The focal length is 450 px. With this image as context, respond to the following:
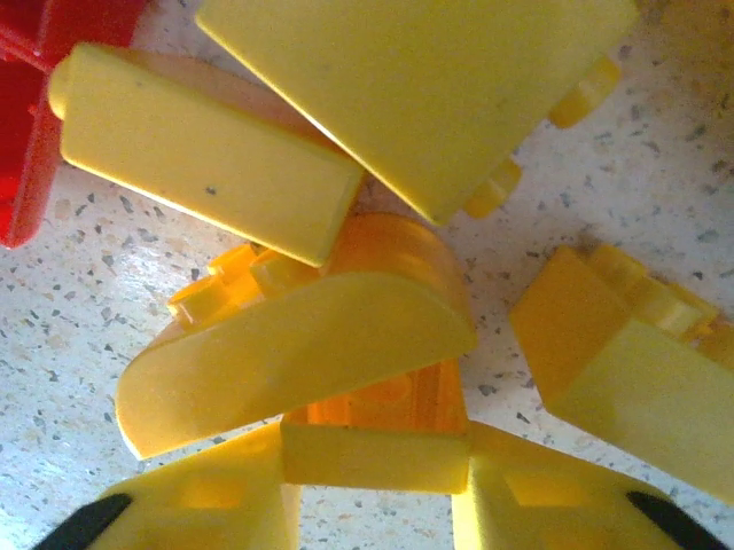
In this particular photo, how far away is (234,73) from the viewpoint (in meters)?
0.081

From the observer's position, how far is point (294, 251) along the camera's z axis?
0.062 metres

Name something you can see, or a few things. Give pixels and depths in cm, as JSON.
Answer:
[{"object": "yellow-orange brick", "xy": [379, 453], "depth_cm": 7.7}]

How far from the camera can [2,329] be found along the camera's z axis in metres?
0.110

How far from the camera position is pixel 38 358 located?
11.3 cm

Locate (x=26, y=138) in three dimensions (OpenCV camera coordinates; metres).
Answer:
(-0.052, -0.022, 0.068)

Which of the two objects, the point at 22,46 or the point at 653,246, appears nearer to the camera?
the point at 22,46

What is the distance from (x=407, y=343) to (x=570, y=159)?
0.048 m

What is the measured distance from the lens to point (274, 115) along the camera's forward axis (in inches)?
2.40

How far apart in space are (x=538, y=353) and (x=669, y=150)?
0.044 metres

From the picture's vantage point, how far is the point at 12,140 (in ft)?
0.223

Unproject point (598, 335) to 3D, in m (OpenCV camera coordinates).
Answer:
(0.034, 0.008, 0.066)

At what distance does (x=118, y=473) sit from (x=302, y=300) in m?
0.103

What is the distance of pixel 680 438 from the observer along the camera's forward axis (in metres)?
0.068

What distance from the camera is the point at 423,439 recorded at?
7.5 centimetres

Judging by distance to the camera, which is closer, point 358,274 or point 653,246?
point 358,274

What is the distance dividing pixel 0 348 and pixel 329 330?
0.100m
